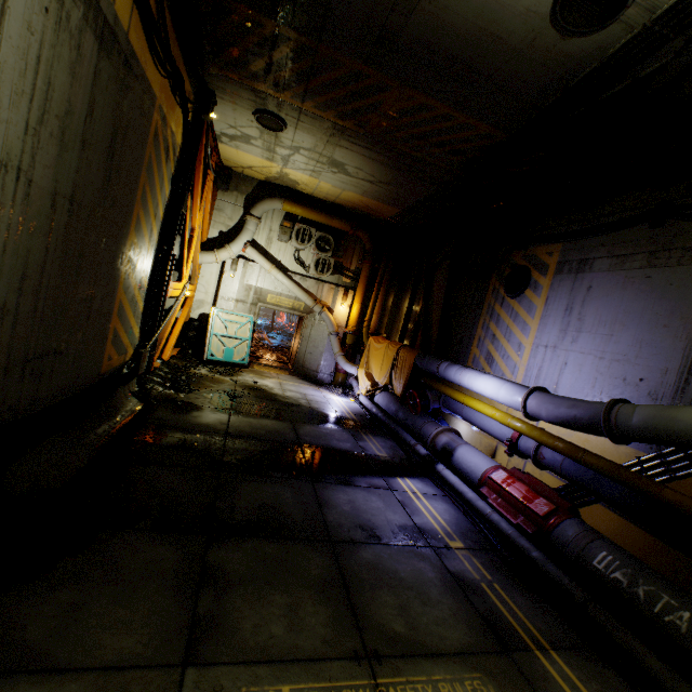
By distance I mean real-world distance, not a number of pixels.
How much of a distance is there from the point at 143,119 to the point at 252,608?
632 centimetres

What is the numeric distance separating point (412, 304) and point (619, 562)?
1040 centimetres

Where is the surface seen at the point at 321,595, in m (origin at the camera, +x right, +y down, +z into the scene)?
(-0.25, 2.56, 3.55)

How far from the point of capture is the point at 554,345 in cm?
724

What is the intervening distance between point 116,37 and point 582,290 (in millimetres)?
8212

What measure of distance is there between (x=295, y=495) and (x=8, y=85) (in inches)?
209

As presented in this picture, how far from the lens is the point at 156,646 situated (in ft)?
8.76

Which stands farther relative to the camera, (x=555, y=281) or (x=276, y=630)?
(x=555, y=281)

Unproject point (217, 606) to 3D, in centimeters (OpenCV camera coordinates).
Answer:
(-116, 236, 314)

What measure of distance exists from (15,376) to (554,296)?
891 centimetres

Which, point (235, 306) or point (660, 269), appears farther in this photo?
point (235, 306)

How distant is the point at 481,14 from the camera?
460cm

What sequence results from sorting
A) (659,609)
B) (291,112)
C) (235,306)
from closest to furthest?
(659,609)
(291,112)
(235,306)

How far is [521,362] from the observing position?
7.96 metres

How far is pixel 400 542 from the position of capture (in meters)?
4.80

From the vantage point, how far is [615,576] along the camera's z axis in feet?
13.8

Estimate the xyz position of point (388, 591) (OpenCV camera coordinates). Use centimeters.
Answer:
(47, 272, 383)

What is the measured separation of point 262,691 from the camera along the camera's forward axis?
2.54 m

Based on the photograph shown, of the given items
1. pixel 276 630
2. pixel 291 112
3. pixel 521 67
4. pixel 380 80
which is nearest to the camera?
pixel 276 630

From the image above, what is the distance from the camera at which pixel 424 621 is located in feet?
11.7

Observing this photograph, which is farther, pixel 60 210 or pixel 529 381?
pixel 529 381

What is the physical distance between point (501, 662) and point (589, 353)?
5274 mm

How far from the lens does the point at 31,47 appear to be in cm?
270
